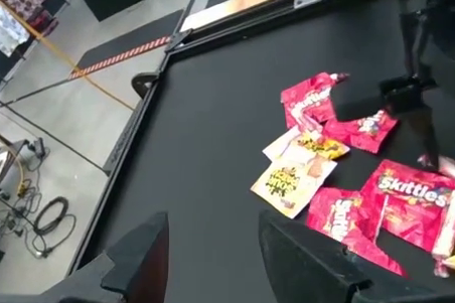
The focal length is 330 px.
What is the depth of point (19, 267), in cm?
211.5
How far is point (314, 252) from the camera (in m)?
0.073
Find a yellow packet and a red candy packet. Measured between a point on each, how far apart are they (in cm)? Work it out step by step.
Yellow packet: pixel (286, 185), depth: about 38.6 cm
Red candy packet: pixel (339, 218), depth: about 33.0 cm
Gap across the image: about 4.9 cm
Depth gap = 38.6 - 33.0 = 5.6 cm
Distance = sqrt(gap across the image^2 + depth gap^2) = sqrt(4.9^2 + 5.6^2) = 7.4 cm
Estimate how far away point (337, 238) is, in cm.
32.1
